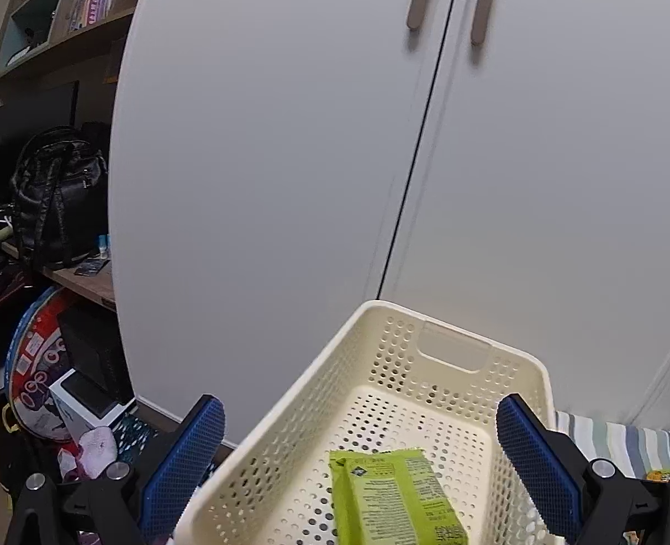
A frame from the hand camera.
In the real scene, the spot at pixel [219, 509] and the spot at pixel [119, 124] are separated by fifty-two centimetres, point to point.
A string stretched from the spot at pixel [385, 224] to the spot at pixel [591, 402] would measure thirty-eight centimetres.
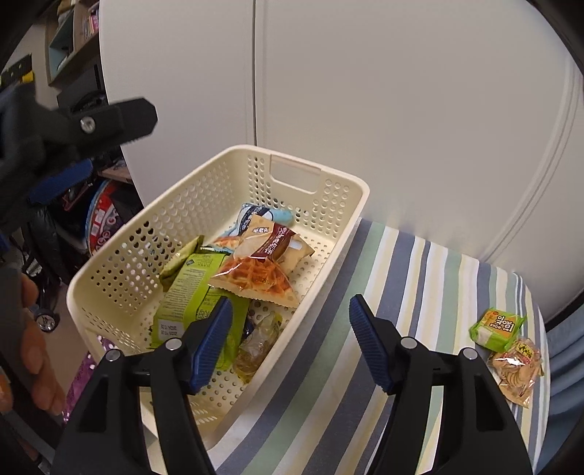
In the real scene, the spot at pixel [98, 223] and the spot at pixel [432, 213] are separated by one hundred fourteen centimetres, point to point.
A string stretched from the spot at pixel [442, 141] to the spot at pixel [199, 164] would measure forty-three centimetres.
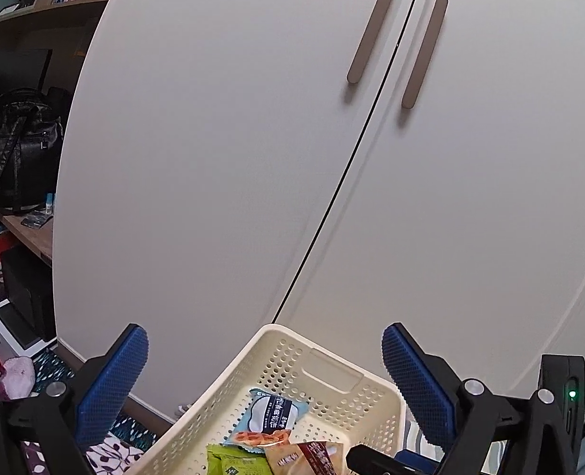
In the real scene, the spot at pixel [119, 212] and the spot at pixel [146, 22] are separated by thirty centimetres, point to point.
A string stretched from the spot at pixel [213, 307] to the spot at pixel [184, 299] would measure five centimetres.
